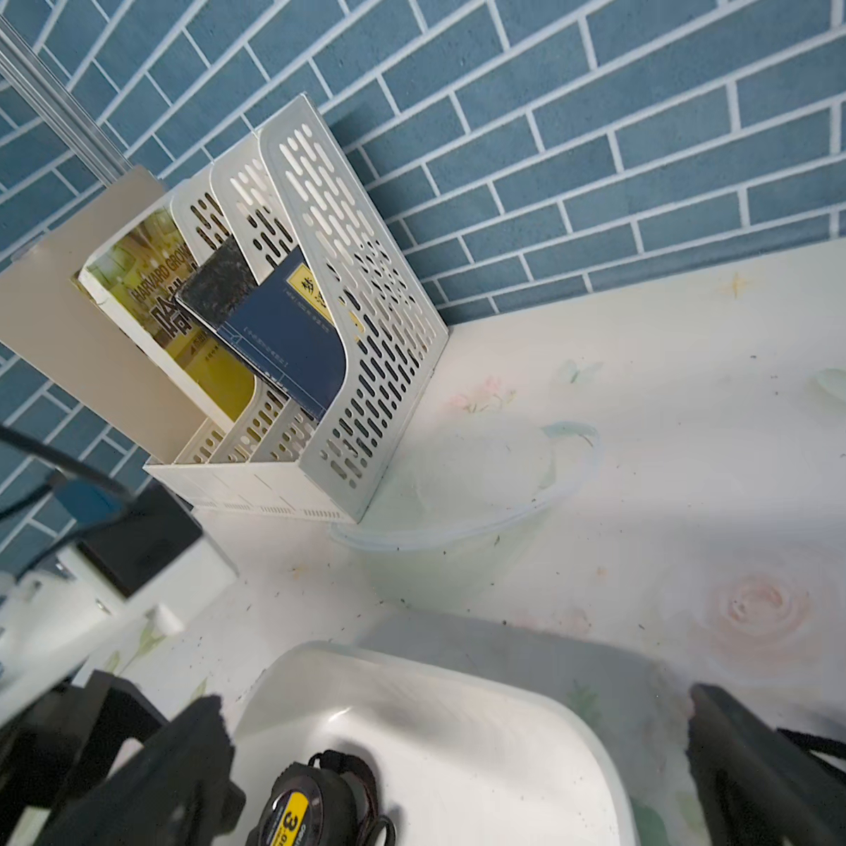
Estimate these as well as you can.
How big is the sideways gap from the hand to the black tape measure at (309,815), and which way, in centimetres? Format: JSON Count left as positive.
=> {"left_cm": 8.0}
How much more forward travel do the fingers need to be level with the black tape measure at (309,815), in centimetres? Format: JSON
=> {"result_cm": 9.0}
